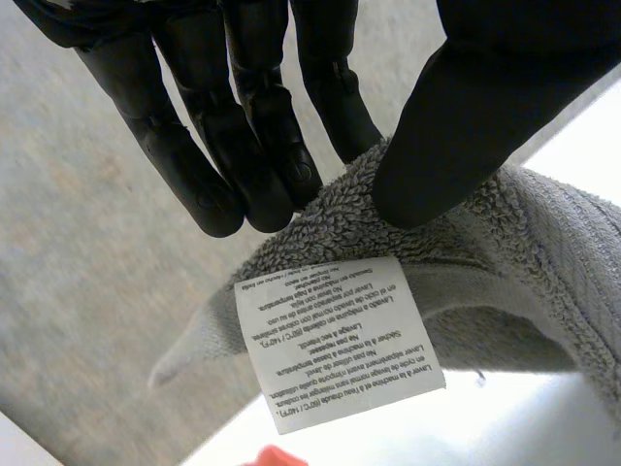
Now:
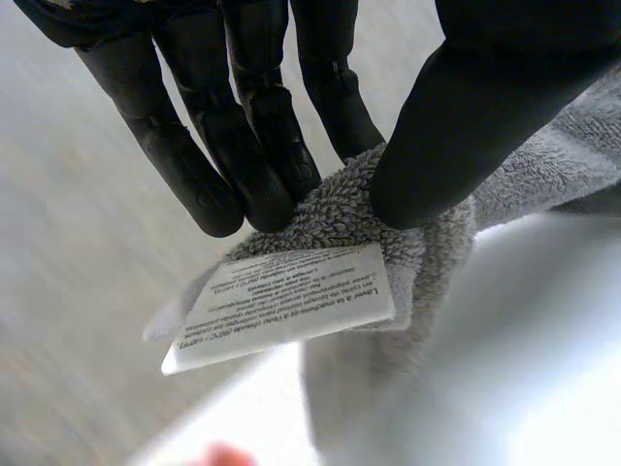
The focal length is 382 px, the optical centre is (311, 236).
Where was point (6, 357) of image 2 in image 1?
[37, 336]
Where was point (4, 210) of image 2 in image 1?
[21, 194]
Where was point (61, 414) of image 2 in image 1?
[94, 388]
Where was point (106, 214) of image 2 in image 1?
[120, 193]
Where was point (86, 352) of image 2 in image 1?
[112, 330]
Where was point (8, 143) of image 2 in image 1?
[18, 125]
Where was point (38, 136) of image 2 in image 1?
[47, 117]
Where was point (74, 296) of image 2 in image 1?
[96, 276]
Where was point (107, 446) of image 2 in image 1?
[138, 417]
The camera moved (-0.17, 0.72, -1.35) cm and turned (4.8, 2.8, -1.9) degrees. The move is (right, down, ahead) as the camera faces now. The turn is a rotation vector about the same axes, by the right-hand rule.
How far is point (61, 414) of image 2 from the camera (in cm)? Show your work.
Same point in image 1: (94, 388)
Lens distortion: small
Without the rotation = (94, 388) rotated by (-4.8, -2.8, 1.9) degrees = (54, 424)
Shift in y = 424 - 414 = 10 px
Pixels from centre = 424 - 236 = 188 px
Depth = (focal length * move down - pixels from centre * move ahead) / shift = (382 * 0.72 - 188 * (-1.35)) / 10 = (275.04 - (-253.8)) / 10 = 528.84 / 10 = 52.9 cm
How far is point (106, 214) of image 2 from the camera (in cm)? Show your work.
Same point in image 1: (120, 193)
Lens distortion: small
Without the rotation = (120, 193) rotated by (-4.8, -2.8, 1.9) degrees = (98, 218)
Shift in x = 98 - 106 = -8 px, too small to triangulate
Depth ≈ 54.5 cm
